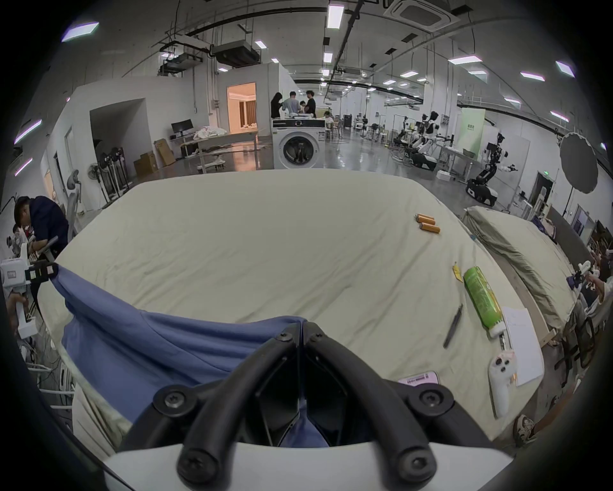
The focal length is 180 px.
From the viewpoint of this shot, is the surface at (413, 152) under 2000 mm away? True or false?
False.
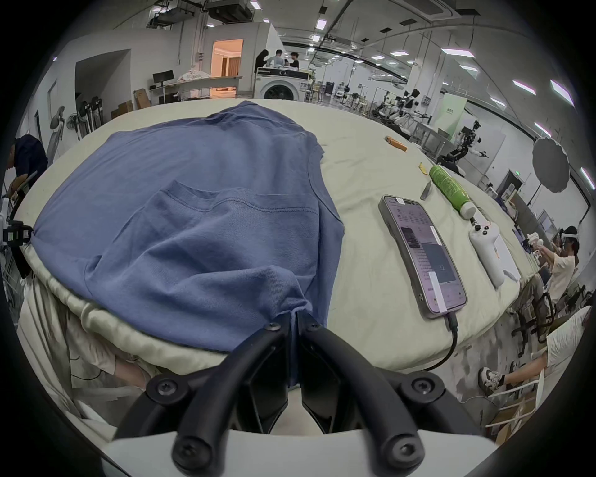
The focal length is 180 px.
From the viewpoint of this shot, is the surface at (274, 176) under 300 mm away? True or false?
True.
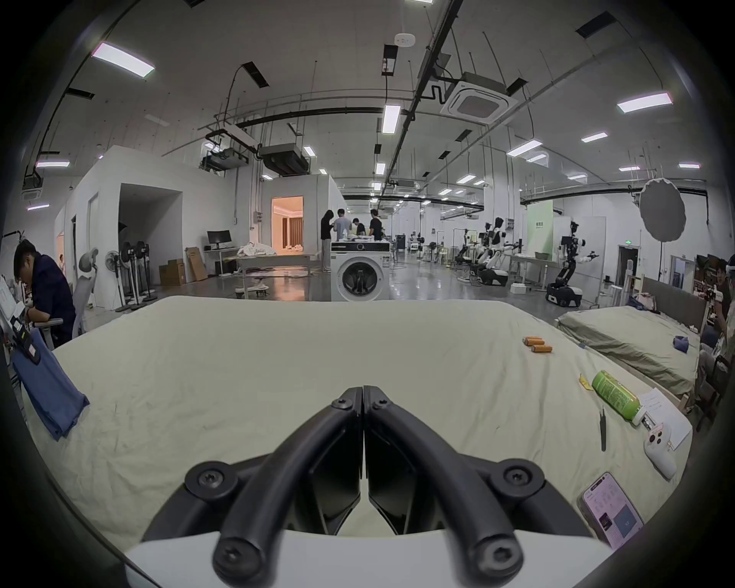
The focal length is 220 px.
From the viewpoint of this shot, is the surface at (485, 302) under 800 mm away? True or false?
False.
